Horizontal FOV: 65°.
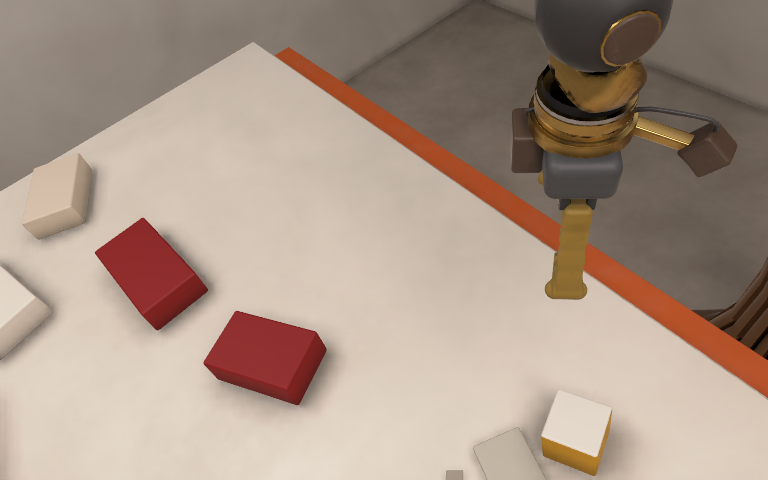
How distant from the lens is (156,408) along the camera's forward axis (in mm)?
853

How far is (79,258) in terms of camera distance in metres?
1.10

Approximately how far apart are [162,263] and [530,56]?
2064 mm

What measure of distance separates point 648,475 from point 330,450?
36.7 centimetres

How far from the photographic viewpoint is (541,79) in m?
0.40

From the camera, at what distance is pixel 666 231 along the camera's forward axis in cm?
186.0

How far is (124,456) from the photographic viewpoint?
0.82m

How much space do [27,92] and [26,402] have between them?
149.2cm

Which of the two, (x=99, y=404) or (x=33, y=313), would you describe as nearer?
(x=99, y=404)

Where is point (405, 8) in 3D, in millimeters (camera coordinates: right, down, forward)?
(99, -1064, 2774)

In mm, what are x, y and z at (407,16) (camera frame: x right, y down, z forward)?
(109, -1038, 2804)

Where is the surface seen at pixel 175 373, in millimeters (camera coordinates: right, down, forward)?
(-306, 196, 885)

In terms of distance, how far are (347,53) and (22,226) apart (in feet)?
5.91

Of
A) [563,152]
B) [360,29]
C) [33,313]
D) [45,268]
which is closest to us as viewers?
[563,152]

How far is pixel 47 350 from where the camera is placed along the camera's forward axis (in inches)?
38.32

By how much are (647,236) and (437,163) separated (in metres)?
1.03

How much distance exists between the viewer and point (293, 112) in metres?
1.24

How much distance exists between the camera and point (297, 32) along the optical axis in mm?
2511

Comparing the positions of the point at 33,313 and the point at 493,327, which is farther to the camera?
the point at 33,313

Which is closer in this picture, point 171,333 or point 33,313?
point 171,333

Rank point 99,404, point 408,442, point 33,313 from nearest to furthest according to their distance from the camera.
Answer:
point 408,442
point 99,404
point 33,313

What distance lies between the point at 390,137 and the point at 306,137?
0.17 metres

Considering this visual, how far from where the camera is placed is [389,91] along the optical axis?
2660 mm
